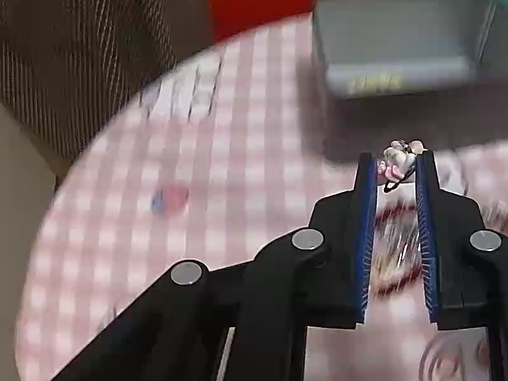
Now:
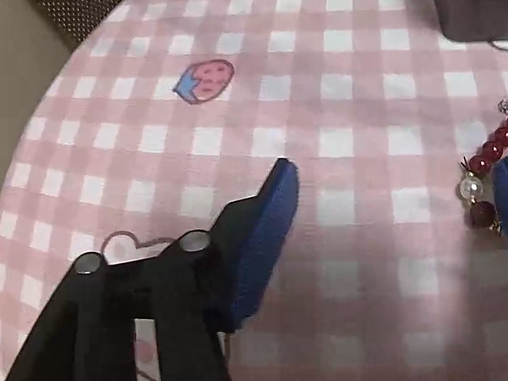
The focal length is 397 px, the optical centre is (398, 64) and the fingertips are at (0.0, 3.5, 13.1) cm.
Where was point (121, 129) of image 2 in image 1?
[117, 234]
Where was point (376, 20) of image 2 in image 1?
[280, 155]
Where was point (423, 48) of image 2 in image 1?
[311, 178]
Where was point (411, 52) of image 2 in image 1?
[304, 178]
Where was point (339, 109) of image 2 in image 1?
[257, 220]
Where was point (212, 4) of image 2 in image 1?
[168, 141]
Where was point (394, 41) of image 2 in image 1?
[292, 171]
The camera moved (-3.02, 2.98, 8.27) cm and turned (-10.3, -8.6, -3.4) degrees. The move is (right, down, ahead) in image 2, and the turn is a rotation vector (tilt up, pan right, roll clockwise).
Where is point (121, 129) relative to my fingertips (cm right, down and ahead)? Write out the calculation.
Same point in image 1: (117, 234)
Lens distortion: too large to triangulate
Depth ≈ 13.2 cm
Right of the camera ≈ -11.3 cm
Down from the camera ≈ 2.7 cm
From the fingertips = (right, down, depth) - fingertips = (-11.3, 2.7, 13.2) - (0.0, 3.5, 13.1) = (-11.3, -0.8, 0.1) cm
Would closing now pinch that exact spot? no
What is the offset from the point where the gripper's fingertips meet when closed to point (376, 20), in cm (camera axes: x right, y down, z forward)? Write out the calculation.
Same point in image 1: (280, 155)
Lens distortion: too large to triangulate
Depth ≈ 17.8 cm
Right of the camera = (x - centre x) · depth / focal length = (376 - 398) · 17.8 / 397 = -1.0 cm
Down from the camera = (y - centre y) · depth / focal length = (20 - 64) · 17.8 / 397 = -2.0 cm
From the fingertips = (right, down, depth) - fingertips = (-1.0, -2.0, 17.8) - (0.0, 3.5, 13.1) = (-1.0, -5.5, 4.7) cm
Would closing now pinch that exact spot? no
